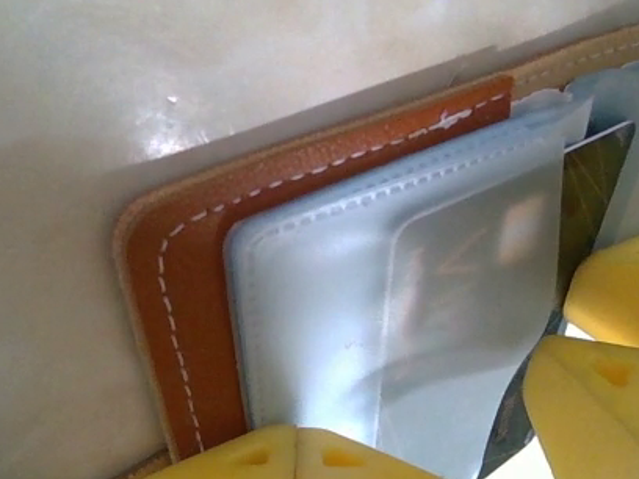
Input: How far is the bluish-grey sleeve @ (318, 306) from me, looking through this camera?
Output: 7.8 cm
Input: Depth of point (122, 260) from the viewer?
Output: 6.3 cm
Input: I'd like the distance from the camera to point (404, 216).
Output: 7.9 cm
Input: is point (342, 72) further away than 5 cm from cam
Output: yes
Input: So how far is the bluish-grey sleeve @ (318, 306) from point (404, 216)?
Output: 1.6 cm
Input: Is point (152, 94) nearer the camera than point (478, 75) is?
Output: yes
